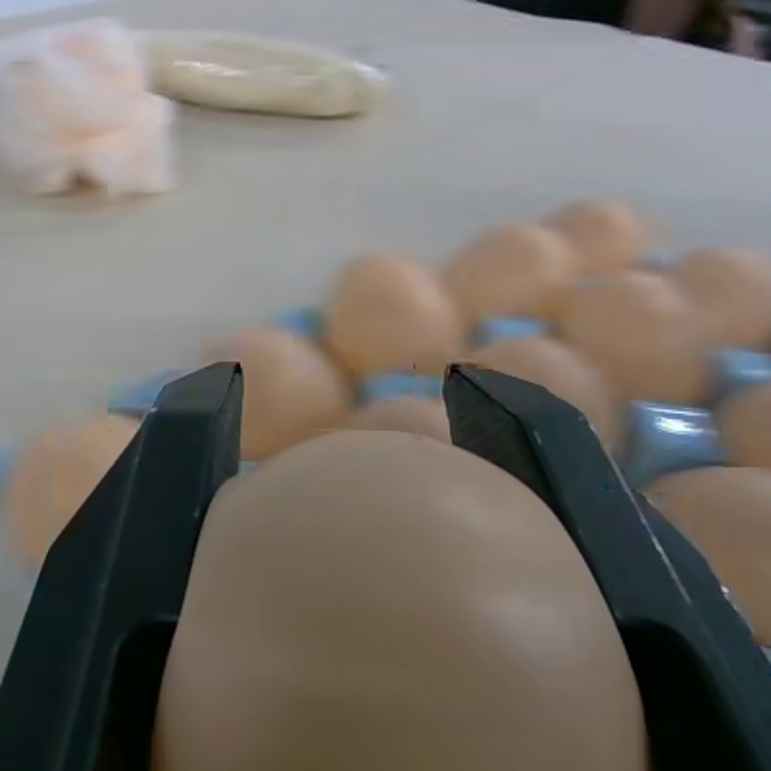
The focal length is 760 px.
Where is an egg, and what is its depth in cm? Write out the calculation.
Position in the image: (379, 593)
Endpoints: (181, 615), (610, 615)
Span in pixels = 610 - 181 = 429 px
Physical span ≈ 3.4 cm
Distance = focal length * physical span / span in pixels = 760 * 3.4 / 429 = 6.0 cm
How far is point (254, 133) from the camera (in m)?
0.423
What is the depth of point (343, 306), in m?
0.207
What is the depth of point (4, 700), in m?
0.055
